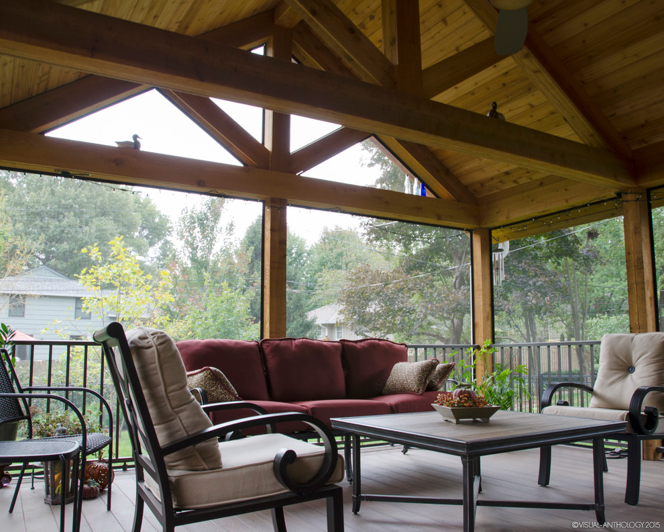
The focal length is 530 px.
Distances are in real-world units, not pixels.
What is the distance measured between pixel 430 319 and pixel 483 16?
5776 mm

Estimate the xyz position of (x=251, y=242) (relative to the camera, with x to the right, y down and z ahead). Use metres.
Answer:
(-1.26, -0.36, 8.29)

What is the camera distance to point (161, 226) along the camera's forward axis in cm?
769

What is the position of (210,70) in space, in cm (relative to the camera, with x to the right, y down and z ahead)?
(-71, -114, 310)

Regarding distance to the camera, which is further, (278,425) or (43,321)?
(43,321)

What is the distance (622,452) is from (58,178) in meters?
7.32

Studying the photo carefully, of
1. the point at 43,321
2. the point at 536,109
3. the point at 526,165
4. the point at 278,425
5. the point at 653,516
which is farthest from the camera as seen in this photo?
the point at 43,321

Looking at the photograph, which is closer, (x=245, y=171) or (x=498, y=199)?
(x=245, y=171)

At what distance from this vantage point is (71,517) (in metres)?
2.80

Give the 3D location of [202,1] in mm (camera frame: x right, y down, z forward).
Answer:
(-1107, -2268, 4547)

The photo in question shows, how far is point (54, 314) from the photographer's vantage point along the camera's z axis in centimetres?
704

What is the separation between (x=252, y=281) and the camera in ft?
26.6

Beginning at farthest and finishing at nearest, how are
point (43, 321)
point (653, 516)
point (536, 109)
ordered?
point (43, 321), point (536, 109), point (653, 516)

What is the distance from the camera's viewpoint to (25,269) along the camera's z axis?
694 cm

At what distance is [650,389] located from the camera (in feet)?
10.7

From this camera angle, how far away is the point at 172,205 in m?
7.73

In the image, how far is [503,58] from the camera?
5.06m

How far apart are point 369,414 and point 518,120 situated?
3.71 m

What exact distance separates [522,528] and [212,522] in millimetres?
1550

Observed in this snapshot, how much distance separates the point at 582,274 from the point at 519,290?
0.81m

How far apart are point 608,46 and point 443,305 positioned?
5.47m

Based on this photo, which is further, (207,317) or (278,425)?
(207,317)

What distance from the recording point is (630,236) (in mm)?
5043
